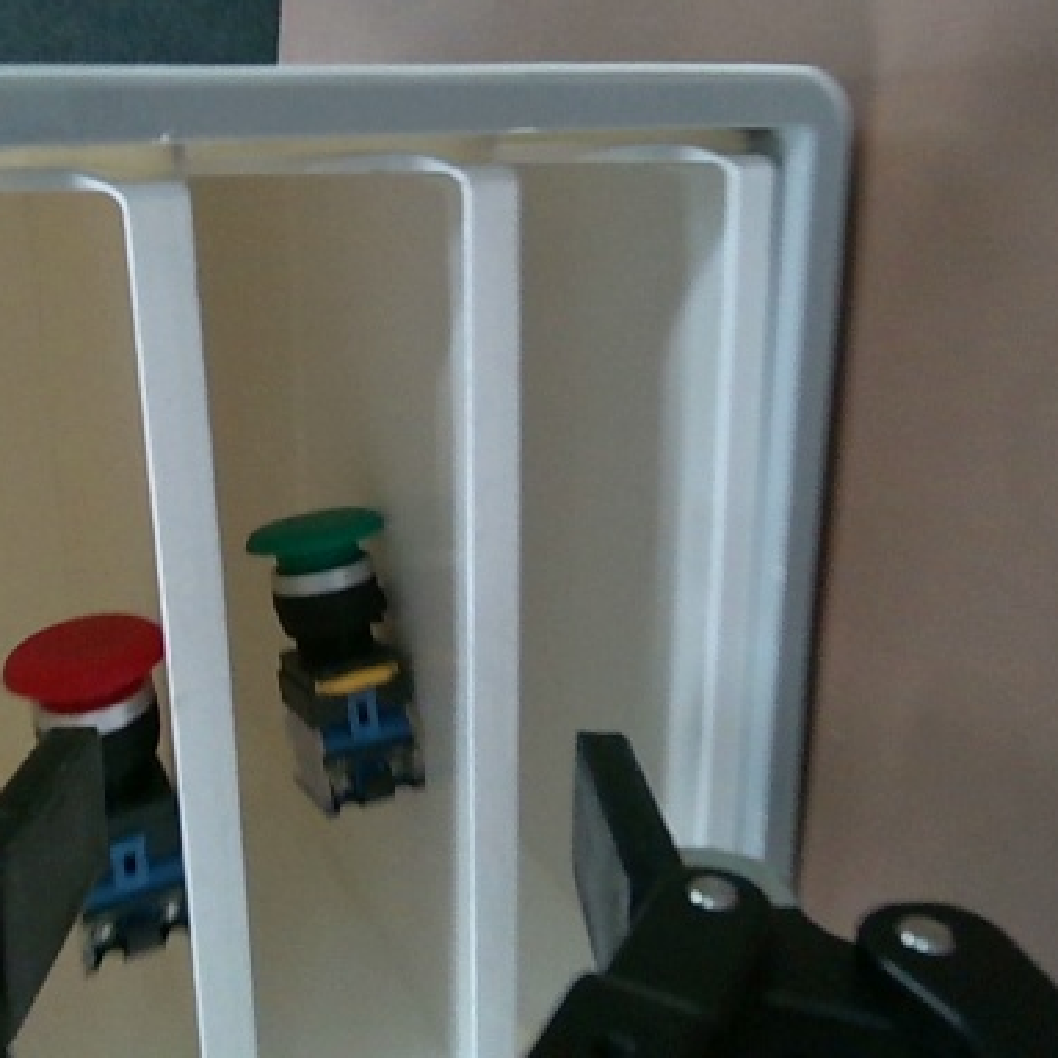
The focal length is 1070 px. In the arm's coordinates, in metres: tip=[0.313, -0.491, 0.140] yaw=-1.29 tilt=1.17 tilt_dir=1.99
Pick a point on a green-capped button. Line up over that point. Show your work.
Green-capped button: at (327, 645)
Where the gripper would land: (996, 637)
Error right in the picture ≈ -0.116 m
Error up in the picture ≈ -0.028 m
Picture right, in the arm's axes = (cos(yaw), sin(yaw)) = (cos(-1.29), sin(-1.29)) = (0.277, -0.961)
Picture up, in the arm's axes = (-sin(yaw), cos(yaw)) = (0.961, 0.277)
Move = error right × picture right + error up × picture up = -0.116 × (0.277, -0.961) + (-0.028) × (0.961, 0.277) = (-0.059, 0.104) m
Target = tip + move = (0.313, -0.491) + (-0.059, 0.104) = (0.254, -0.387) m
Distance to move = √((-0.059)² + 0.104²) = 0.120 m
Lined up before moving (within 0.02 m)? 0.120 ≥ 0.02, so no
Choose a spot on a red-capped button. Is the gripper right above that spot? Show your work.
Red-capped button: at (87, 667)
Where the gripper would land: (996, 637)
Error right in the picture ≈ -0.120 m
Error up in the picture ≈ -0.024 m
Picture right, in the arm's axes = (cos(yaw), sin(yaw)) = (cos(-1.29), sin(-1.29)) = (0.277, -0.961)
Picture up, in the arm's axes = (-sin(yaw), cos(yaw)) = (0.961, 0.277)
Move = error right × picture right + error up × picture up = -0.120 × (0.277, -0.961) + (-0.024) × (0.961, 0.277) = (-0.056, 0.109) m
Target = tip + move = (0.313, -0.491) + (-0.056, 0.109) = (0.257, -0.382) m
Distance to move = √((-0.056)² + 0.109²) = 0.123 m
Lined up (within 0.02 m)? 0.123 ≥ 0.02, so no
